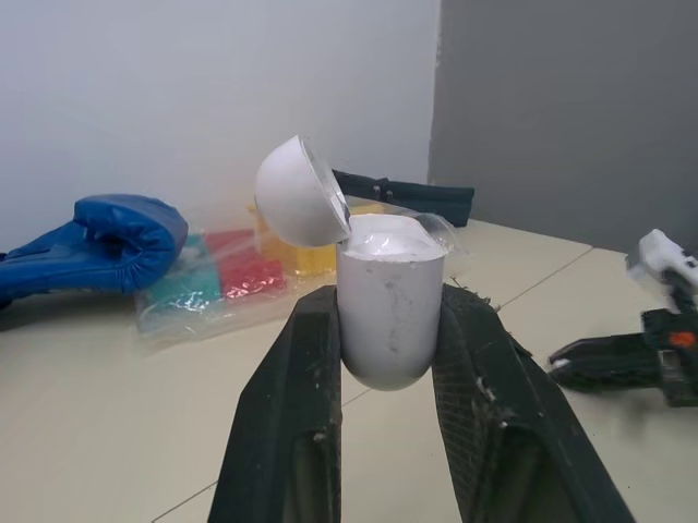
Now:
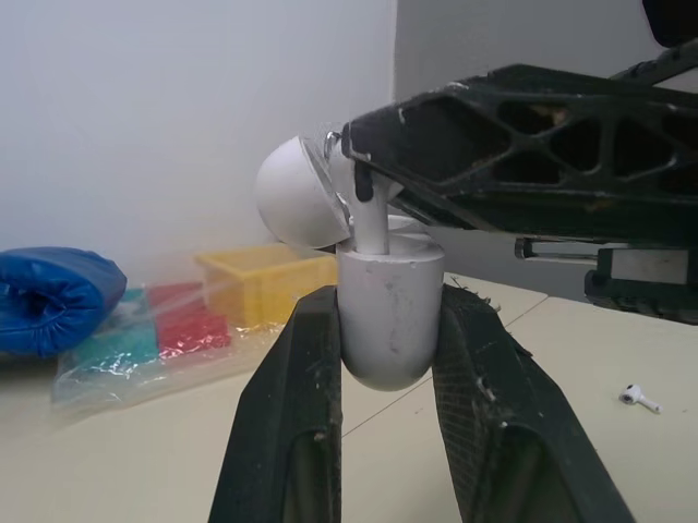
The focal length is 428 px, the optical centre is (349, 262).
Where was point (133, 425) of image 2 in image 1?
[210, 354]
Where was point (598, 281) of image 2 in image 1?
moved
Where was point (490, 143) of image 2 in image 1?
moved
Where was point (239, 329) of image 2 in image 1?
[297, 272]
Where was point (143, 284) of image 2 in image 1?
[202, 231]
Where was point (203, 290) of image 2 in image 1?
[255, 238]
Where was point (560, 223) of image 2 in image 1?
moved
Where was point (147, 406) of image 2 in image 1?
[221, 339]
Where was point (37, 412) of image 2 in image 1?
[128, 340]
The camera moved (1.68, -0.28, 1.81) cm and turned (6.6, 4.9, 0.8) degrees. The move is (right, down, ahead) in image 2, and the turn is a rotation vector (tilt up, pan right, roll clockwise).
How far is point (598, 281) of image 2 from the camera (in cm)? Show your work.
Same point in image 1: it moved, so can't triangulate
Depth by eye ≈ 10.7 cm
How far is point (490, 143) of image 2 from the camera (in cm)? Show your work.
Same point in image 1: it moved, so can't triangulate
Depth by eye ≈ 6.3 cm
